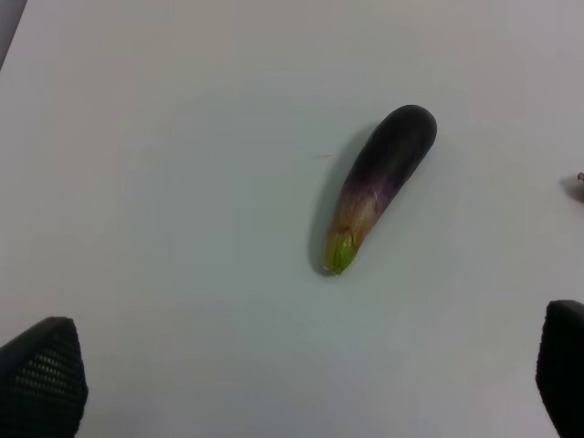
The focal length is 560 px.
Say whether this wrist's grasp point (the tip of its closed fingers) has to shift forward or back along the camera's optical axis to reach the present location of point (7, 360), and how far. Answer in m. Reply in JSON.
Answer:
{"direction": "back", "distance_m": 0.024}

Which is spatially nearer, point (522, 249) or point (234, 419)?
point (234, 419)

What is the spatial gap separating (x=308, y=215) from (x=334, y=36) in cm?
20.2

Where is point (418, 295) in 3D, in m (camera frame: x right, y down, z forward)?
(0.085, 0.052, 0.385)

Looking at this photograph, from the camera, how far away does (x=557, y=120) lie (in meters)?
0.467

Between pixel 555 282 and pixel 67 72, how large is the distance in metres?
0.437

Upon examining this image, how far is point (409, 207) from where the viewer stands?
423mm

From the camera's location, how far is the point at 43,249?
408mm

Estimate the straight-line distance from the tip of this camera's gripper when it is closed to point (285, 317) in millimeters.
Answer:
260

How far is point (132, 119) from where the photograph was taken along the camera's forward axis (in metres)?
0.473

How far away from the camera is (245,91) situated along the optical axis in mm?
490

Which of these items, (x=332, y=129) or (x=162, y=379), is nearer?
(x=162, y=379)

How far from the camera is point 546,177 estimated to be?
437mm

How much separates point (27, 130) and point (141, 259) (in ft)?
0.548

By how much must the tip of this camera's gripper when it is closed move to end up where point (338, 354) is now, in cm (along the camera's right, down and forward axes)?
(2.5, 6.0, 24.3)

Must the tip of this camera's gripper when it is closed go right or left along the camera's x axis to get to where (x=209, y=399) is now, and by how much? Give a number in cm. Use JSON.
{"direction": "left", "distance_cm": 5.7}

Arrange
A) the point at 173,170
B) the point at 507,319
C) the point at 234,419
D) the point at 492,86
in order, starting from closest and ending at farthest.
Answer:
the point at 234,419 < the point at 507,319 < the point at 173,170 < the point at 492,86

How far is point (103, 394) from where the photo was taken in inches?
13.82

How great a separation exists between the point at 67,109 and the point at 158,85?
0.079 metres

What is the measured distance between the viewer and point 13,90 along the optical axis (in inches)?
19.43

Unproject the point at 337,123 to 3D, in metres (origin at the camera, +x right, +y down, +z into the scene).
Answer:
(0.036, -0.081, 0.469)

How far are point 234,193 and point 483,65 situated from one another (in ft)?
0.839

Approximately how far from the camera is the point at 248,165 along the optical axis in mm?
446

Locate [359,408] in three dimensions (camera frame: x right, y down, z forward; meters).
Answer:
(0.040, 0.116, 0.345)

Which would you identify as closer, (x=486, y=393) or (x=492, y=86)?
(x=486, y=393)

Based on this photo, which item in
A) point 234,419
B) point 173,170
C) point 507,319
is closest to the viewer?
point 234,419

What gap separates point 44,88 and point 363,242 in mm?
314
